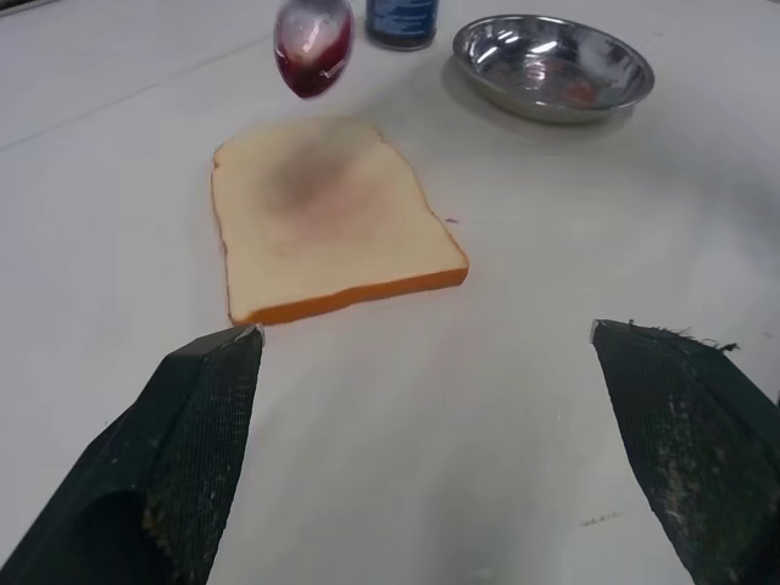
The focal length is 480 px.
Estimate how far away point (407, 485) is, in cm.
16.5
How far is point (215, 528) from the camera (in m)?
0.074
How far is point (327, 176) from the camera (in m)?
0.246
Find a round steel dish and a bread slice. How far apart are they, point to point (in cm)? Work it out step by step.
Round steel dish: pixel (556, 67), depth ~ 36.2 cm
Bread slice: pixel (326, 218), depth ~ 22.7 cm
Offset in the image plane ~ 20.9 cm
Depth offset = 36.2 - 22.7 = 13.5 cm
Total distance = sqrt(offset in the image plane**2 + depth offset**2) = sqrt(20.9**2 + 13.5**2) = 24.9 cm
